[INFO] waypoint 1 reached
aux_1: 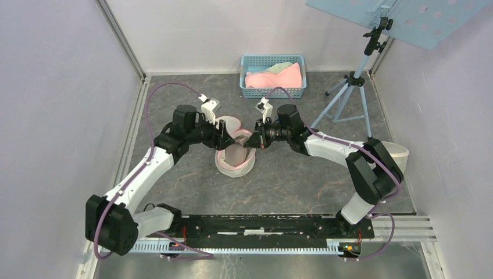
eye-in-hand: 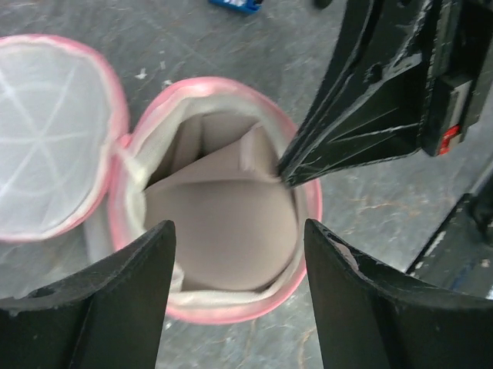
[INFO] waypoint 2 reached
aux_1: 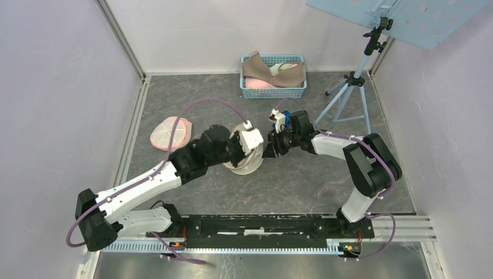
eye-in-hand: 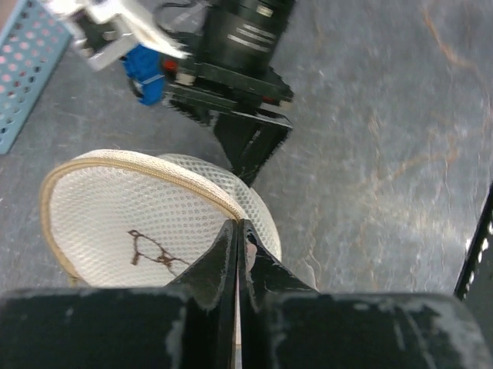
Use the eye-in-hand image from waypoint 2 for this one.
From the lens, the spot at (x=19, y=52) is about 390 mm away.
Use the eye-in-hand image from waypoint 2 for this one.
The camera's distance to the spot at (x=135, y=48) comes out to 386 mm.
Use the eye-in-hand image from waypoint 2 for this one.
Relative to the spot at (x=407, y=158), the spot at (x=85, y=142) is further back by 78 mm.
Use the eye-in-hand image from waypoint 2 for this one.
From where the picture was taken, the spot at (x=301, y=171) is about 354 mm away.
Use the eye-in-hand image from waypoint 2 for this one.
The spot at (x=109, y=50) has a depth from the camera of 215 mm.
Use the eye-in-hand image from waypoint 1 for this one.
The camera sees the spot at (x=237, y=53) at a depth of 344 mm.
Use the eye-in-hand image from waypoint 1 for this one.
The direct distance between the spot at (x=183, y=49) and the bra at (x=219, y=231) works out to 194 mm.
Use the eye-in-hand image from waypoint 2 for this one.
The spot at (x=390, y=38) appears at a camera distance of 364 mm.
